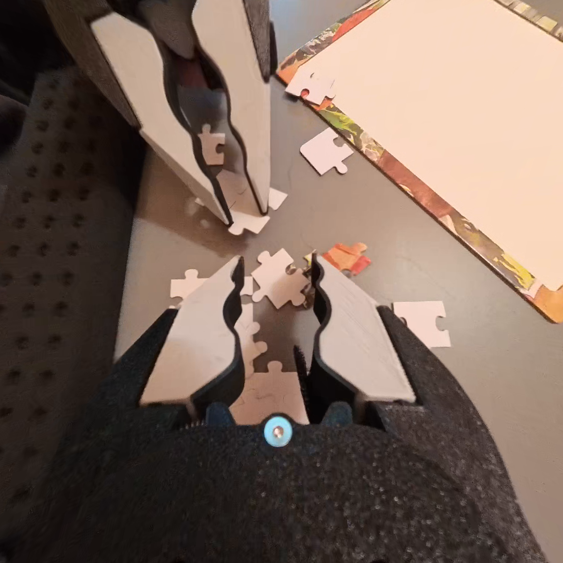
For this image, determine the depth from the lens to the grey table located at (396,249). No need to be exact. The depth is 18 centimeters.
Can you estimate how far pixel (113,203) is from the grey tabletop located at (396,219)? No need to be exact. It's about 22 centimeters.
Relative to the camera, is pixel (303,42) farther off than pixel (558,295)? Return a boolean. true
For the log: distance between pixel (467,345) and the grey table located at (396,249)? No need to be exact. Roughly 8 centimeters in a straight line.
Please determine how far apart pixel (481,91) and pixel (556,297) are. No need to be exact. About 18 centimeters, straight-line.
